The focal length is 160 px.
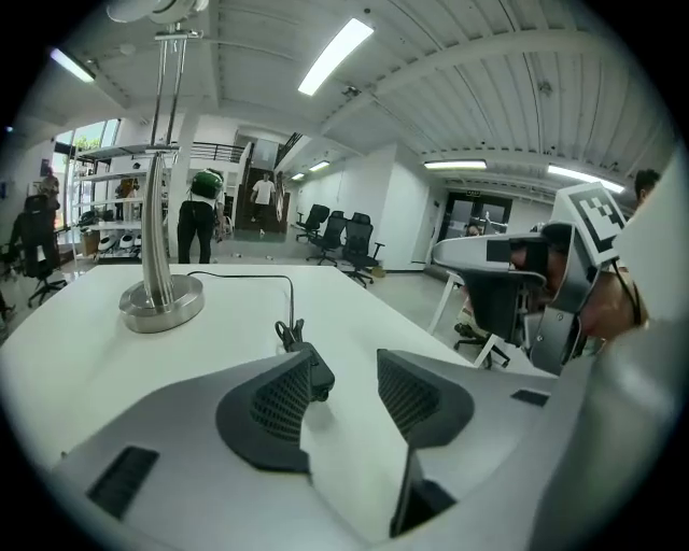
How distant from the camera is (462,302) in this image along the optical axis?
2.759 metres

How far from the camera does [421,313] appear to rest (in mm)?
2135

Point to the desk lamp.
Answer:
[159, 216]

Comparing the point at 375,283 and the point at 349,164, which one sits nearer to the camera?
the point at 375,283

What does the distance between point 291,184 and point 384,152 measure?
3.953m

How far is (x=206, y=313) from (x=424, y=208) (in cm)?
442.3

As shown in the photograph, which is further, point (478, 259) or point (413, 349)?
point (413, 349)

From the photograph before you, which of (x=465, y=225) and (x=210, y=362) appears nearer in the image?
(x=210, y=362)

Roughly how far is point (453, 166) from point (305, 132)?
2809mm

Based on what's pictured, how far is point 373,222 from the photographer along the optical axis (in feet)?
10.637

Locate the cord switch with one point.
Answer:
(320, 376)

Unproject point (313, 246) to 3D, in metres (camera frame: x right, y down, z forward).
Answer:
(-0.757, -0.667, 3.789)

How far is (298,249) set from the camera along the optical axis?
3.527 metres

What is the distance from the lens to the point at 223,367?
0.141 meters

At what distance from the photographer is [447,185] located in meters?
3.678

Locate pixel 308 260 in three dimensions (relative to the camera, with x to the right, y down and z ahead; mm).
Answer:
(-777, -290, 3329)

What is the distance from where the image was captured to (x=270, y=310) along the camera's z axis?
0.873 feet

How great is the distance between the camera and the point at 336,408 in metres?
0.134

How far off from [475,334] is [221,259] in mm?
3874
